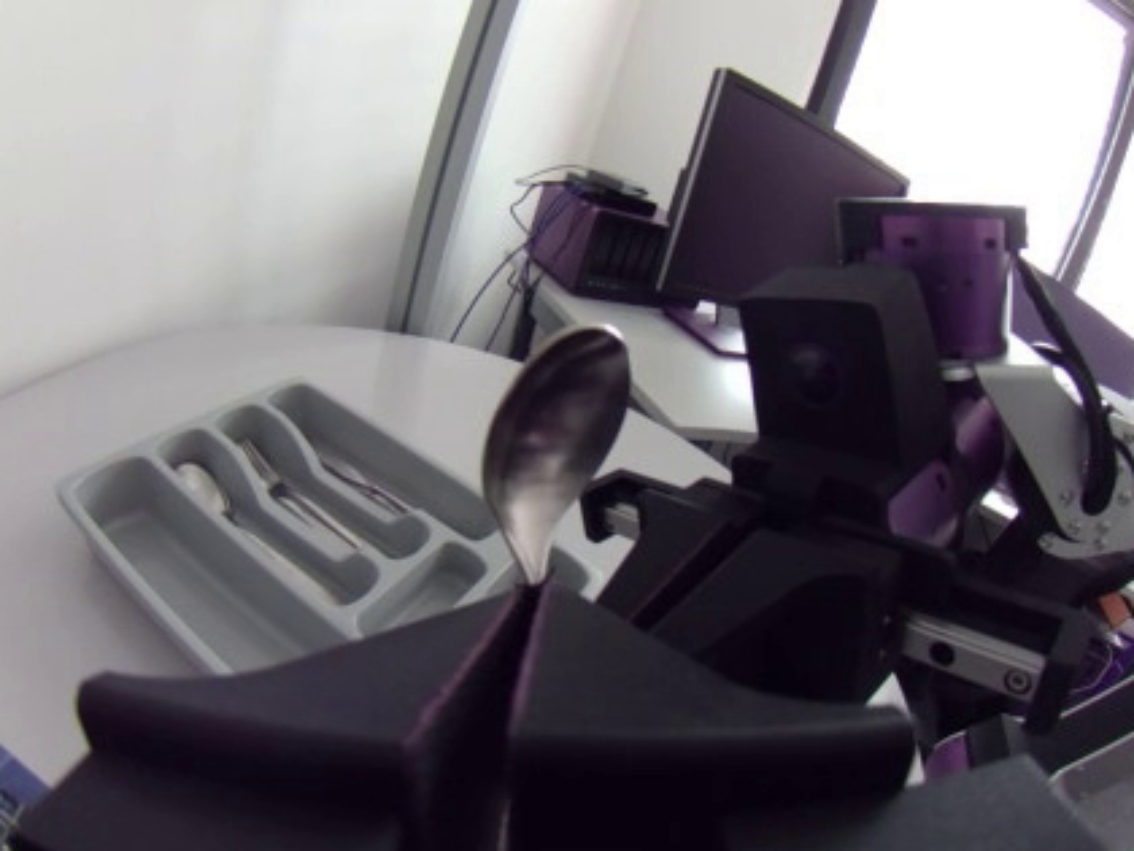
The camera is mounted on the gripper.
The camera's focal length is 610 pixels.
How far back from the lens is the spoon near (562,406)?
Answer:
Approx. 0.121 m.
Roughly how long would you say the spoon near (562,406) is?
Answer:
Approx. 0.045 m.
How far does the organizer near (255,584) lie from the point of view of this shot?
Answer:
Approx. 0.384 m.
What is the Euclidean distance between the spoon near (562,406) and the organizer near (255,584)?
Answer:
Approx. 0.355 m.
